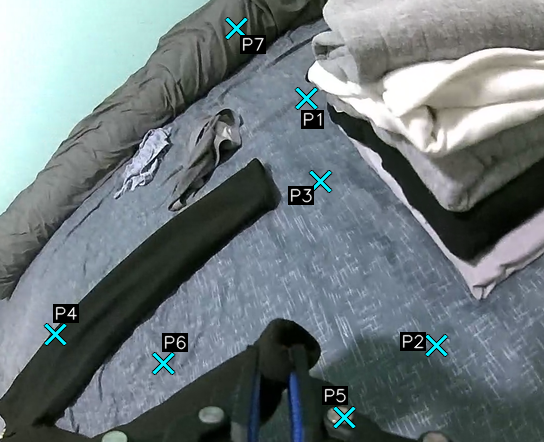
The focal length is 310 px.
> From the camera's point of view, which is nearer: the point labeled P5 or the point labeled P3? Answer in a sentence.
Of the two, the point labeled P5 and the point labeled P3, the one nearest the camera is the point labeled P5.
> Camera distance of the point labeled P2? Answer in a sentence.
The distance between the lens and the point labeled P2 is 7.8 inches.
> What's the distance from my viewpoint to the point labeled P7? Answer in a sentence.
The camera's distance to the point labeled P7 comes out to 30.7 inches.
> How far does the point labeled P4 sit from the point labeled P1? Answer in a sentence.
The distance of the point labeled P1 from the point labeled P4 is about 27.6 inches.
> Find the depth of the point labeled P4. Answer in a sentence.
The range from the camera to the point labeled P4 is 20.6 inches.
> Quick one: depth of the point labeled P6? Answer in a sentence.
From the lens, the point labeled P6 is about 14.2 inches away.
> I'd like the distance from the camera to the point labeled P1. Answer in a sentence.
The camera sees the point labeled P1 at a depth of 21.6 inches.
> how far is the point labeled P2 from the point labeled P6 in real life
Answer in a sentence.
The straight-line distance between the point labeled P6 and the point labeled P2 is 12.9 inches.
